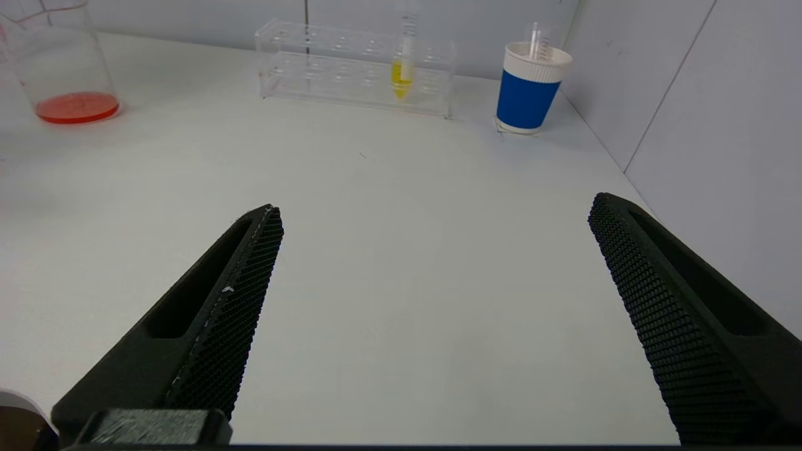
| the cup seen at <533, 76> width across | 6.4 centimeters. |
